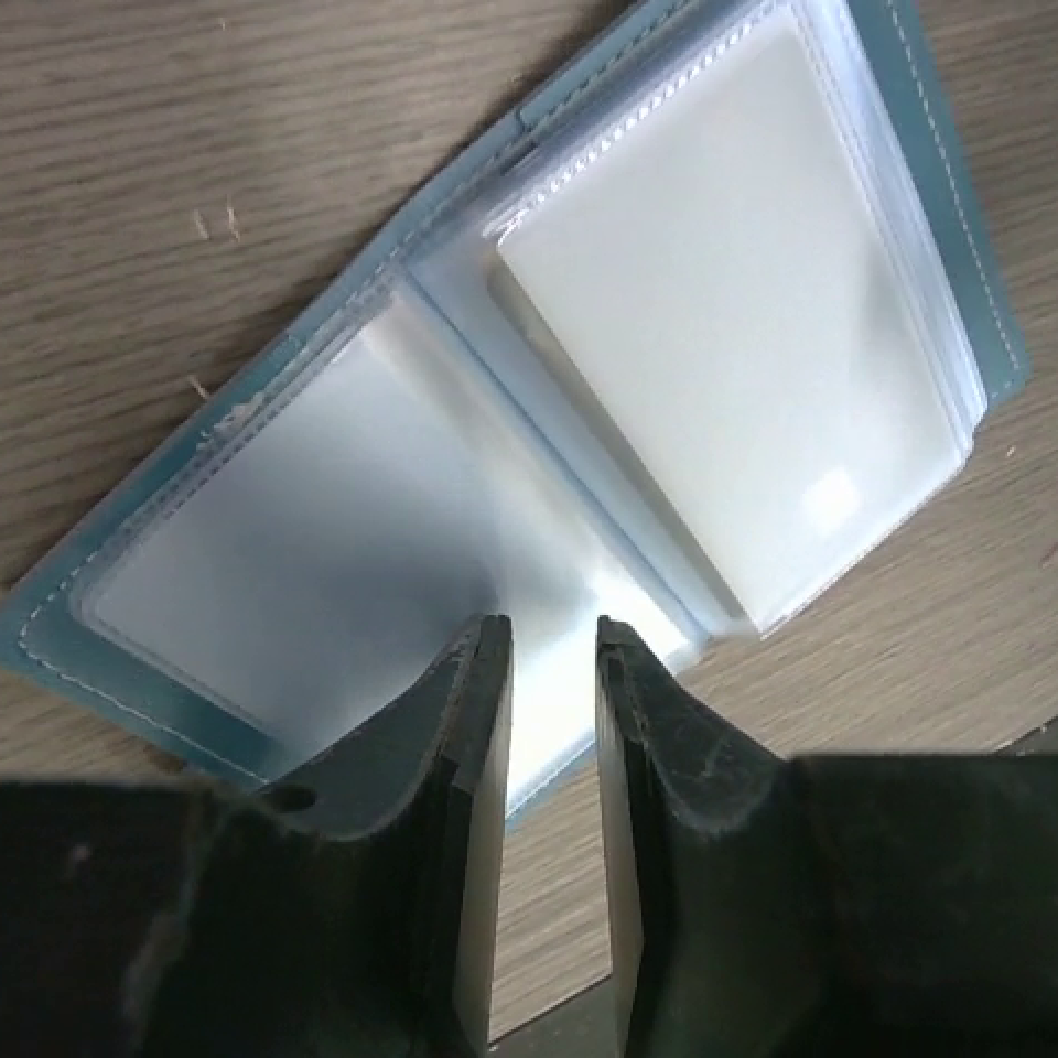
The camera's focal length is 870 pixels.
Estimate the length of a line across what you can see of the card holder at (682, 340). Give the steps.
Real size ~ 16.6 cm
Edge pixels: (192, 761), (943, 113)
Size in pixels = sqrt((943 - 192)**2 + (761 - 113)**2) = 992 px
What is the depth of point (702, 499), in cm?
14.5
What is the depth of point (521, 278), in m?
0.12
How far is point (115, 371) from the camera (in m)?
0.11
